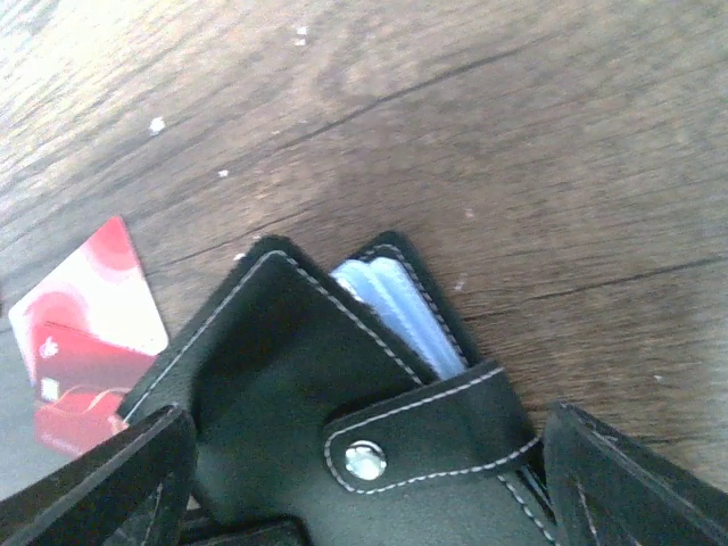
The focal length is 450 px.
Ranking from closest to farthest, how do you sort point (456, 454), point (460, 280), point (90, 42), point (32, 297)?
point (456, 454)
point (460, 280)
point (90, 42)
point (32, 297)

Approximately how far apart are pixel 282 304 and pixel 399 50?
0.073 meters

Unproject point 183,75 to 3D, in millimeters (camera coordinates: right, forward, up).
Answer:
(-60, 148, 66)

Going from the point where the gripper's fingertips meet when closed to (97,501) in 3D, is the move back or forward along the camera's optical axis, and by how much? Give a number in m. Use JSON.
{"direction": "back", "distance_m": 0.030}

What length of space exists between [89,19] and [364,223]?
0.140m

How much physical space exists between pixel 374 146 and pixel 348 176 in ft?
0.036

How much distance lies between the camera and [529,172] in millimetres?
103

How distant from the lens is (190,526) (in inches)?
4.43

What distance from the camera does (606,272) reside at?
0.098m

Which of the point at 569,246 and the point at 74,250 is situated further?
the point at 74,250

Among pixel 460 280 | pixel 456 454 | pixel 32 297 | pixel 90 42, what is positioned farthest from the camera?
pixel 32 297

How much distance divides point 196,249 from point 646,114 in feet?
0.430

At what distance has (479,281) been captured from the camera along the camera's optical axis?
0.109 metres

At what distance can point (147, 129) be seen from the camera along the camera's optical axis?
15.6 cm

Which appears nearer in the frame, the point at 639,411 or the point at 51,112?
the point at 639,411

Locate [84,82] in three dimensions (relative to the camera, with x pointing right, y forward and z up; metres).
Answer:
(-0.107, 0.170, 0.074)

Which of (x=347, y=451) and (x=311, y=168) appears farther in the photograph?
(x=311, y=168)

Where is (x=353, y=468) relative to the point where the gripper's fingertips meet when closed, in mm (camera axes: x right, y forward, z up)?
(-4, 5, -10)

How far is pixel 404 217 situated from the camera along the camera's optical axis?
117 mm

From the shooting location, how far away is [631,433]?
3.81 inches

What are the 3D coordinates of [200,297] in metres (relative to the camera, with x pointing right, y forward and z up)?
(-0.054, 0.149, -0.008)

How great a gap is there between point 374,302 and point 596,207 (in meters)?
0.054

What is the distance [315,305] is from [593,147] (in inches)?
2.77

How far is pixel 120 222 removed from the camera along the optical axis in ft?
0.538

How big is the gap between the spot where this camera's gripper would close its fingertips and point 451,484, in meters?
0.020

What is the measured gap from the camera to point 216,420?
0.101 metres

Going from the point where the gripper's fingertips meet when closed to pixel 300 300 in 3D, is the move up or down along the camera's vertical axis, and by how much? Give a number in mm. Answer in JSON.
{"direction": "up", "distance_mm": 28}
